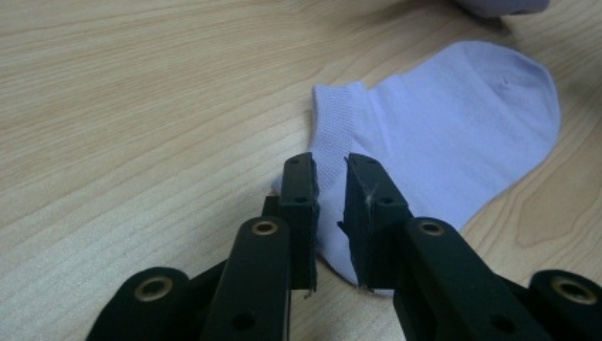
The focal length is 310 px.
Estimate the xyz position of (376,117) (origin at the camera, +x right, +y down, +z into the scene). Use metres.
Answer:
(0.037, -0.026, 0.151)

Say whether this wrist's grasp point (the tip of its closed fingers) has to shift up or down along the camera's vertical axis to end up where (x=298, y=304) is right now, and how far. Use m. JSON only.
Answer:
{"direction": "down", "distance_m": 0.040}

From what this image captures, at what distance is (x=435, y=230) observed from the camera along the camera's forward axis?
0.070 meters

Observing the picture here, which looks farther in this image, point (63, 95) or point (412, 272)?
point (63, 95)

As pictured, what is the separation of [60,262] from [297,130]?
0.104m

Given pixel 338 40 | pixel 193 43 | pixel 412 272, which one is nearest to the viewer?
pixel 412 272

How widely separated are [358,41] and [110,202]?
0.160 m

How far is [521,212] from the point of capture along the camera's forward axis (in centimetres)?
14.4

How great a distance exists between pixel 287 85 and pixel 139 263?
0.348 ft

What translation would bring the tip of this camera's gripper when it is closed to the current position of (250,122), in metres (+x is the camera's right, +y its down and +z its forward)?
(-0.033, -0.030, 0.032)

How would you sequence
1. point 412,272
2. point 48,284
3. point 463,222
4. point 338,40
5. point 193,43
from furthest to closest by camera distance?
point 338,40, point 193,43, point 463,222, point 48,284, point 412,272

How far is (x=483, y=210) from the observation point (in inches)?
5.55

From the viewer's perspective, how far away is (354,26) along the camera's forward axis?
0.651ft

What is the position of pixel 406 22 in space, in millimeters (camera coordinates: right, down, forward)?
(73, -102, 211)

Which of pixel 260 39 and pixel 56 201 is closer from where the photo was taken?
pixel 56 201

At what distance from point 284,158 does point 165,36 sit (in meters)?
0.099

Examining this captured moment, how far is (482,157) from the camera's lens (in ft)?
0.508

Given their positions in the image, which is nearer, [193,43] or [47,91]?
[47,91]

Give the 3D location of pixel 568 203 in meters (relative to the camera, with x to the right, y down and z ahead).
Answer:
(0.132, 0.016, 0.151)

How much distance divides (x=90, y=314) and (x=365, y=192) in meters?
0.094

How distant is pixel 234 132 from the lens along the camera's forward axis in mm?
141

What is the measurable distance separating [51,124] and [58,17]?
0.072 meters

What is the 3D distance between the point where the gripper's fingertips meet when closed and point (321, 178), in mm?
8

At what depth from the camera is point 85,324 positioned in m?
0.096

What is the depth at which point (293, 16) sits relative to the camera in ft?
0.634

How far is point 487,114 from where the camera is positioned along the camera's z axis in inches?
6.78

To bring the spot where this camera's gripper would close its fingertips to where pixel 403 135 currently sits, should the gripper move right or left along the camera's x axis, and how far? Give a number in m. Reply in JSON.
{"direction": "right", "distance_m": 0.041}
